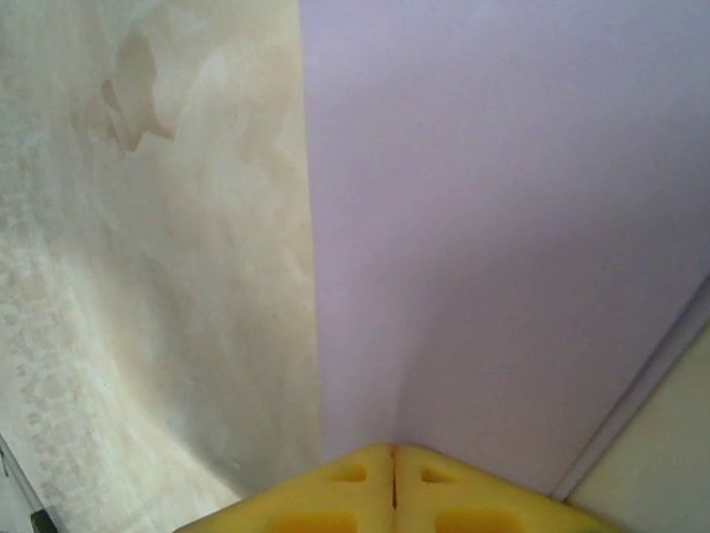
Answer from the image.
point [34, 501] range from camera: 52.0 cm
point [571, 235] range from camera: 6.0 cm
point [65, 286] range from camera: 25.1 cm
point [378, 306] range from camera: 8.9 cm
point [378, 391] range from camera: 9.4 cm
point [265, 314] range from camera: 11.8 cm
